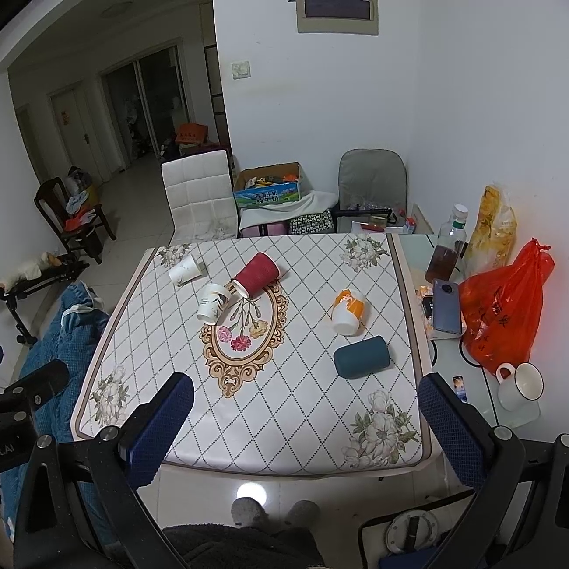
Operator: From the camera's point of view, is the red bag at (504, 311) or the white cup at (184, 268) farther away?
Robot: the white cup
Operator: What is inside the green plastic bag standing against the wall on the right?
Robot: The plastic bag against the wall on the right is red, not green, and its contents cannot be clearly seen.
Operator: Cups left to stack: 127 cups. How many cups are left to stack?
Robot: 127 cups
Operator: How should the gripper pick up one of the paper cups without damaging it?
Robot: Grip it gently by its sides.
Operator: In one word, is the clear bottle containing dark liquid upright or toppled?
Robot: Upright
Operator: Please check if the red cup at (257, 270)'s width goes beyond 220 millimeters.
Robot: no
